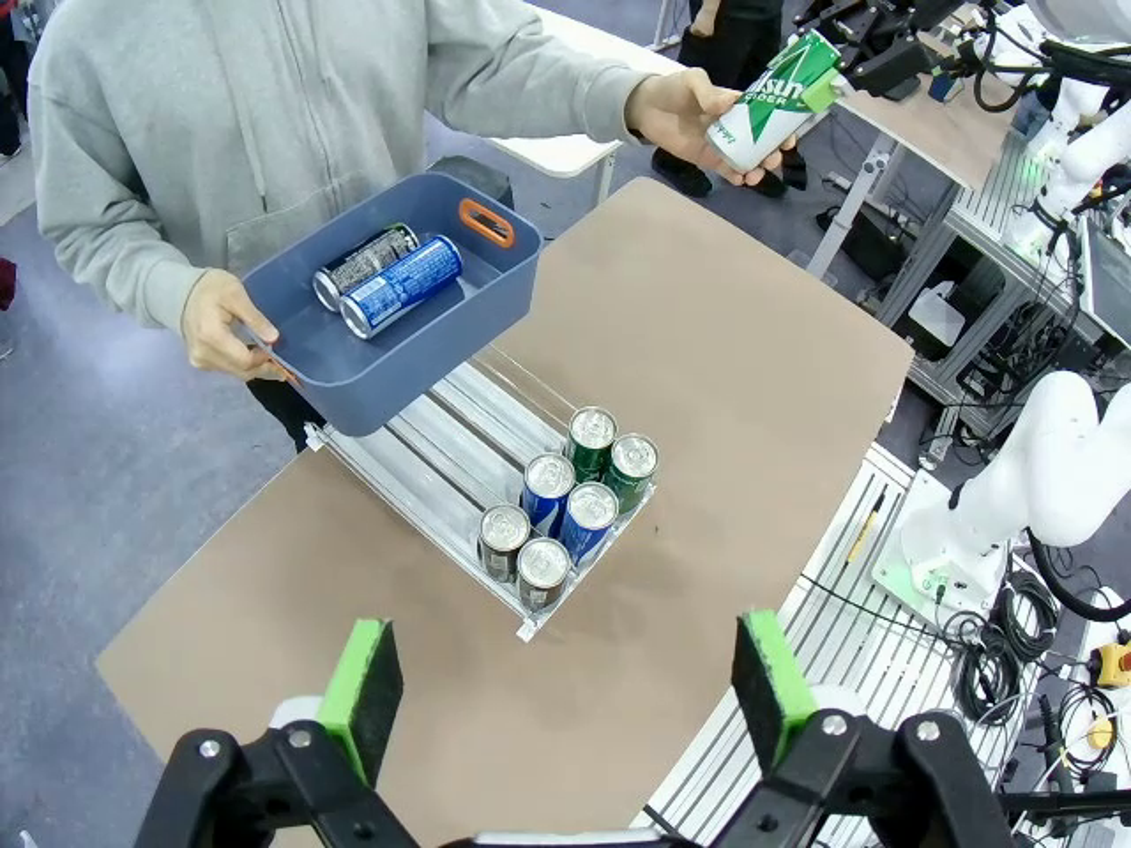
gripper aperture needed for the green can at (633, 458)? No need to be exact. Say it as you would aloud.
=> five centimetres
How long is the blue can at (410, 281) in reality? No need to be exact. Say it as you would aloud.
=> fourteen centimetres
Along the viewing direction, how far away is the green can at (633, 458)? No need to be exact. Say it as you would aloud.
=> sixty-seven centimetres
Tell me the distance between the green can at (633, 458) and the dark can at (394, 242). No need to be exact. Say it as you would aloud.
=> thirty-five centimetres
